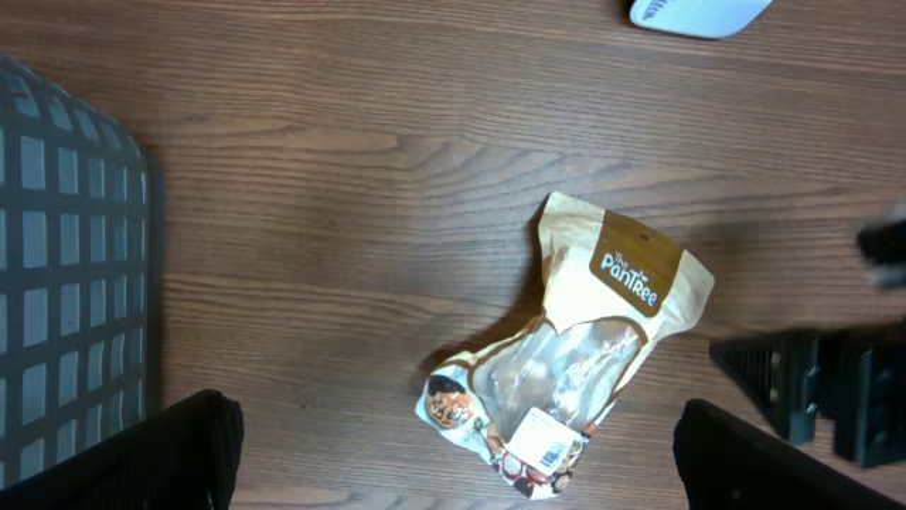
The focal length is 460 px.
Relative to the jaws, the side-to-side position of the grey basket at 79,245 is 19.6 cm left.
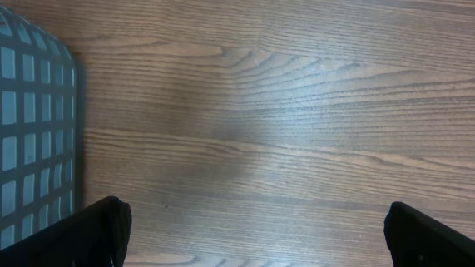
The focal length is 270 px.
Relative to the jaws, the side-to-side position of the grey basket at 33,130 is 19.6 cm left.
